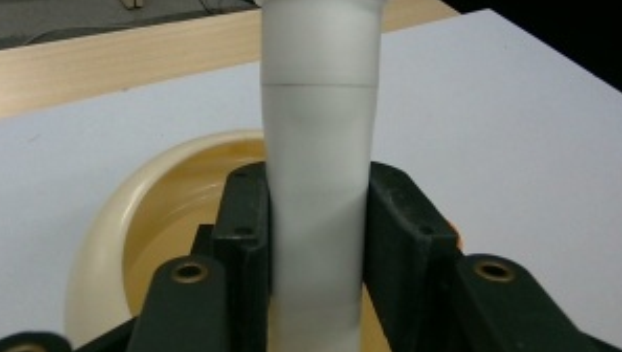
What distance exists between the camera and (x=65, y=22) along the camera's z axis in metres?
1.53

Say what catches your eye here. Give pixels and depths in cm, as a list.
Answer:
- pale upright tube (319, 177): 8.4 cm

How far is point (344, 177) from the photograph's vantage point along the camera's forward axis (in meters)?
0.09

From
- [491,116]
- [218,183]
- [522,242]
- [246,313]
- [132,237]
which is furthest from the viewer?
[491,116]

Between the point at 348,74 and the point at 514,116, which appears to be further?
the point at 514,116

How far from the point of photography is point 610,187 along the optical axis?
1.075ft

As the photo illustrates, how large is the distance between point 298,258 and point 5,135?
0.732 feet

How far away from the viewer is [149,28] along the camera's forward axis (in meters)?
0.37

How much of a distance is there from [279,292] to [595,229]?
27.6cm

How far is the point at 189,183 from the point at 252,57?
0.26 metres

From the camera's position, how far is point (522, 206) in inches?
11.61

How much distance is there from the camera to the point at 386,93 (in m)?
0.35

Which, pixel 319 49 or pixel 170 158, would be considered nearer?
pixel 319 49

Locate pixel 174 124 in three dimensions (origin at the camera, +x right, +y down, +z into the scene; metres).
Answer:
(-0.083, -0.031, 0.271)

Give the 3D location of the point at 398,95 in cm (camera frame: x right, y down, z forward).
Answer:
(6.6, -6.1, 34.9)

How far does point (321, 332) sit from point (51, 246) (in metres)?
0.16

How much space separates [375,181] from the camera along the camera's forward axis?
91 millimetres

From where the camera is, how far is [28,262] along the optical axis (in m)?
0.19
